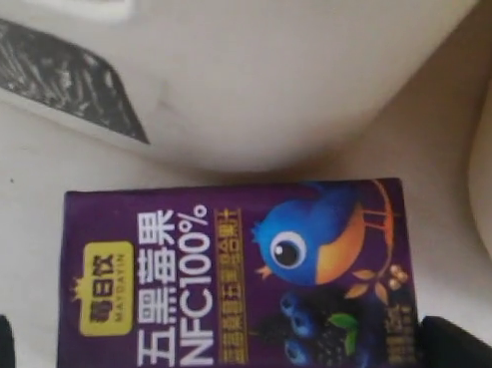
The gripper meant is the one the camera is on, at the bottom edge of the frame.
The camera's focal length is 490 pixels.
Is my end effector aligned on the dark purple carton at column 230, row 288 inside 0.04 m? (yes/no)
Answer:
Yes.
